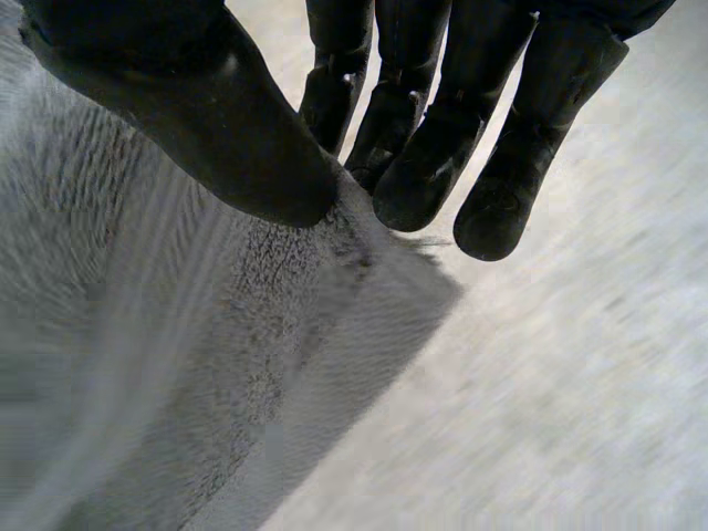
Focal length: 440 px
From the look of it, pixel column 700, row 245 is 693 mm from the camera.
Between pixel column 618, row 112 and pixel column 649, row 283, the one that comes first in depth is pixel column 649, row 283.
Of pixel column 414, row 498 and pixel column 648, row 210, the more distant from the viewpoint is pixel column 648, row 210.
